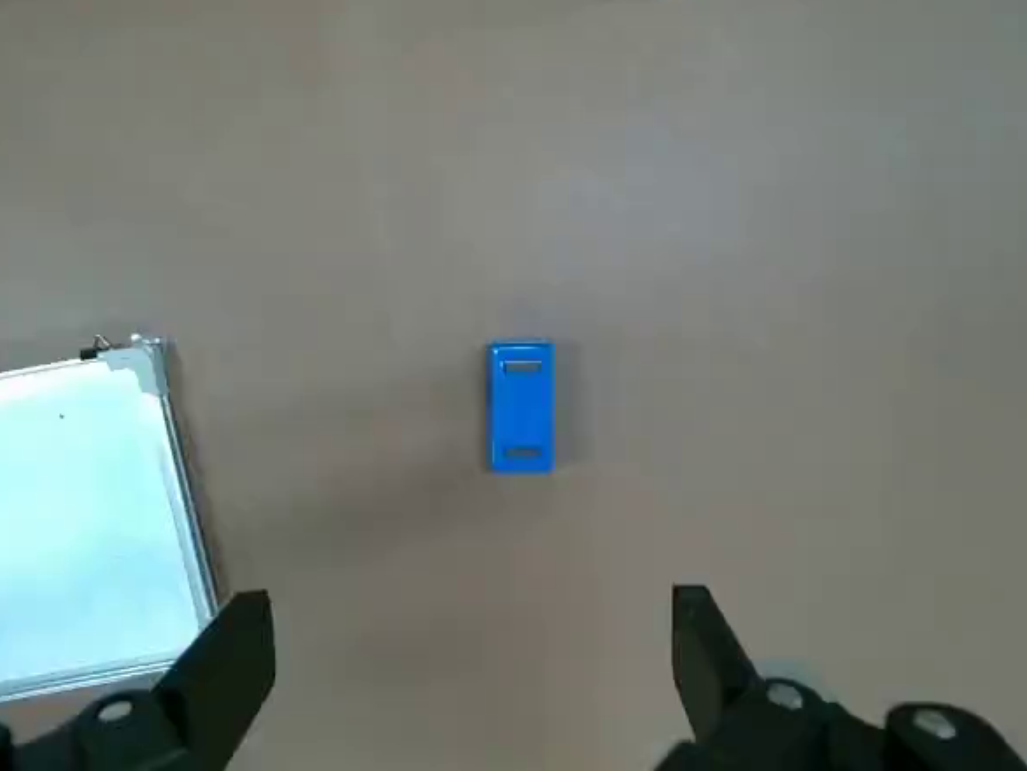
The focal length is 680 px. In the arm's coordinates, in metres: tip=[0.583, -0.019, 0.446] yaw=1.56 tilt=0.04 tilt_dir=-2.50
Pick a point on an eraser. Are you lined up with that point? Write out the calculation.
Eraser: at (517, 405)
Spot straight below the gripper: (519, 379)
Error right in the image ≈ -0.002 m
Error up in the image ≈ -0.021 m
Image right, in the arm's axes = (cos(yaw), sin(yaw)) = (cos(1.56), sin(1.56)) = (0.011, 1.000)
Image up, in the arm's axes = (-sin(yaw), cos(yaw)) = (-1.000, 0.011)
Move = error right * image right + error up * image up = -0.002 * (0.011, 1.000) + (-0.021) * (-1.000, 0.011) = (0.021, -0.002) m
Target = tip + move = (0.583, -0.019) + (0.021, -0.002) = (0.604, -0.021) m
Distance to move = sqrt(0.021^2 + (-0.002)^2) = 0.021 m
Lined up (within 0.02 m)? 0.021 >= 0.02, so no
